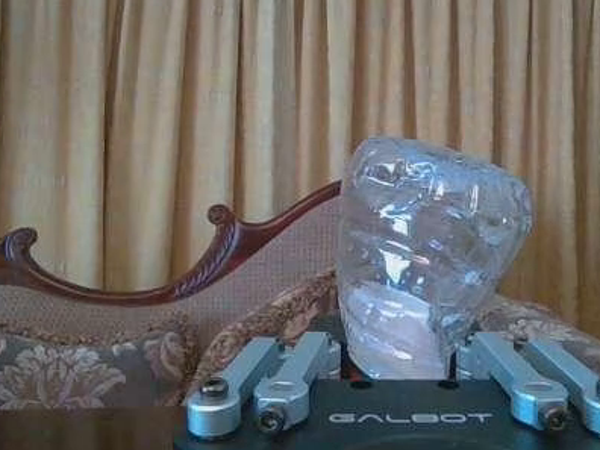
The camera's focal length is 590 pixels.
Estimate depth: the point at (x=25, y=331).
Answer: 1.62 m.
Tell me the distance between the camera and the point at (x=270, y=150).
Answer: 2.28 m.
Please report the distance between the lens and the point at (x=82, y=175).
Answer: 2.30 m.
